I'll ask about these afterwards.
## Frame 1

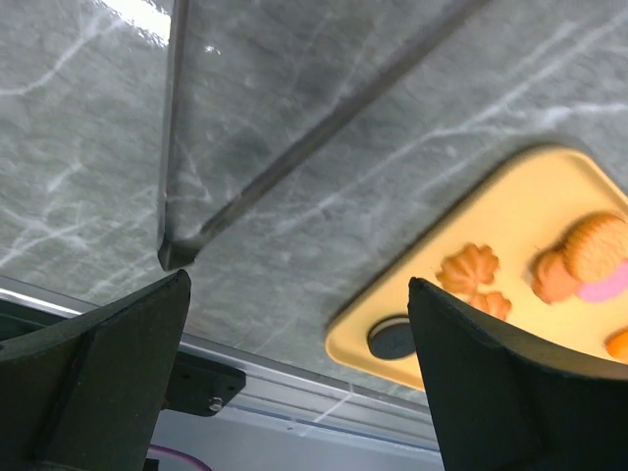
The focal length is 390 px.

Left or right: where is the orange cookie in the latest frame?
Right.

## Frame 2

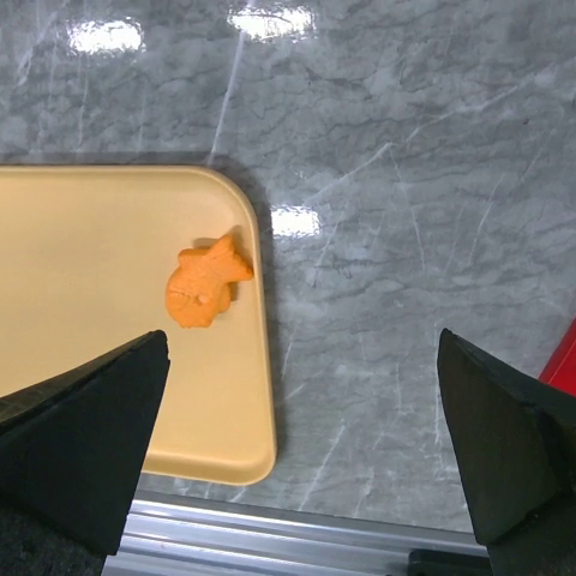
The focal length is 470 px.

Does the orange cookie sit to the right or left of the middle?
Left.

